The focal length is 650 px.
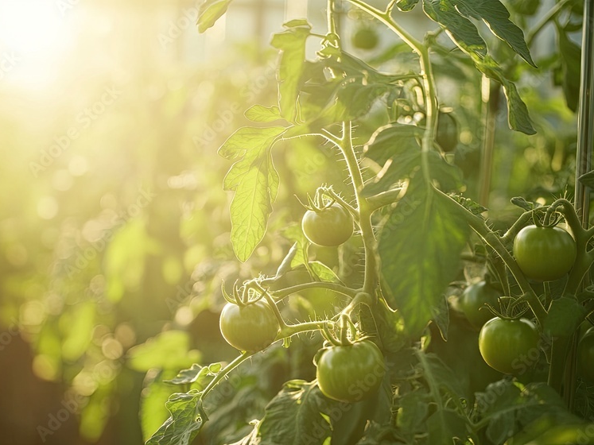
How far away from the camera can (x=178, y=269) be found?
198cm

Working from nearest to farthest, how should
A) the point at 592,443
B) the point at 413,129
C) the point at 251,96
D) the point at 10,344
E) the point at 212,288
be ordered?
the point at 592,443, the point at 413,129, the point at 212,288, the point at 251,96, the point at 10,344

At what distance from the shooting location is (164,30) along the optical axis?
9.45 feet

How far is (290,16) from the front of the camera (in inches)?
70.8

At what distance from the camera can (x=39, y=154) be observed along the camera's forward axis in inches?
114

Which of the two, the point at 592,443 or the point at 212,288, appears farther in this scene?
the point at 212,288

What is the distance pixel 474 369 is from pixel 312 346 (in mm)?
203

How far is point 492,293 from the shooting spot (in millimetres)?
664

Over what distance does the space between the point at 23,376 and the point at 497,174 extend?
195cm

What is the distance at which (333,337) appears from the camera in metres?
0.55

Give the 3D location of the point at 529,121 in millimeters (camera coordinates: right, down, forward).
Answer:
(200, -86, 563)

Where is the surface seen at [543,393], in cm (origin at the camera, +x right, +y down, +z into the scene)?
(19, 13, 51)

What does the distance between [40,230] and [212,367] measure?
100 inches

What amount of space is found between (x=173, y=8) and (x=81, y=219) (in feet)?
3.88

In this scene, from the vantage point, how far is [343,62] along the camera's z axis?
544 mm

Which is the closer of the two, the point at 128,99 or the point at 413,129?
the point at 413,129

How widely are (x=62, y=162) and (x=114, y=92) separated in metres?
0.68

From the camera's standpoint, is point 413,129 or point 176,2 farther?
point 176,2

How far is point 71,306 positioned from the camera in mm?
2195

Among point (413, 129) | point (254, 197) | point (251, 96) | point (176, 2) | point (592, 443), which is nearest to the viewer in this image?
point (592, 443)

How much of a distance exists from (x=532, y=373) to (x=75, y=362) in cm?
199

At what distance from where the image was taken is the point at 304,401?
592mm

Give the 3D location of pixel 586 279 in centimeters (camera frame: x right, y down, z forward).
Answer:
(30, 6, 67)
